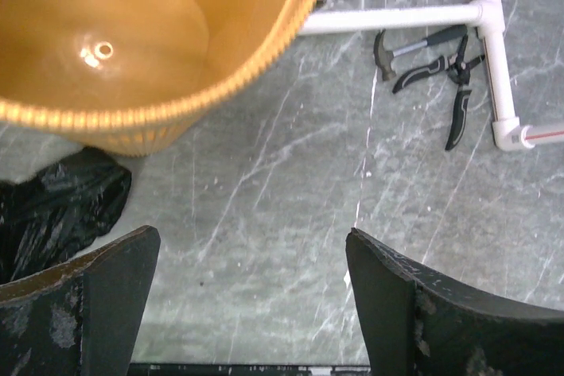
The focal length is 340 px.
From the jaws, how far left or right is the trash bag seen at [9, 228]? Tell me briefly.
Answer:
Just about 225mm left.
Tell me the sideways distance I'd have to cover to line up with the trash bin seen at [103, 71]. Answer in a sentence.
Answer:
My estimate is 168mm left.
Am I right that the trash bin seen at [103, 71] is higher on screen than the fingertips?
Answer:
Yes.
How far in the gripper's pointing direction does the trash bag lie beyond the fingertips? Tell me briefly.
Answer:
85mm in the pointing direction.
